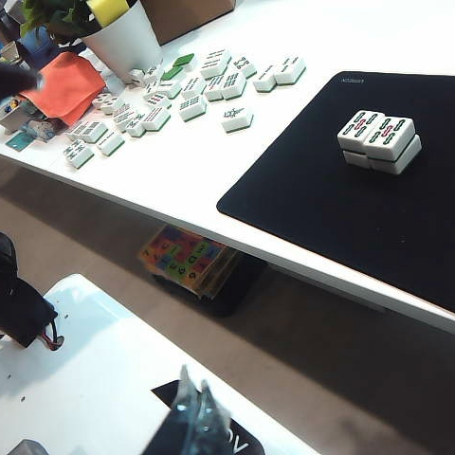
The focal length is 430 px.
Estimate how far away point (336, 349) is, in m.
1.187
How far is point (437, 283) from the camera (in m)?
0.355
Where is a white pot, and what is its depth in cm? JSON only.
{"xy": [121, 38], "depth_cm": 91.5}
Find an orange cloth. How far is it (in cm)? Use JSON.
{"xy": [66, 81], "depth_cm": 95.7}
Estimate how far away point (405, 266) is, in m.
0.377
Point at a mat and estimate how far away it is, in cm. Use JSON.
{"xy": [402, 218], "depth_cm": 41.2}
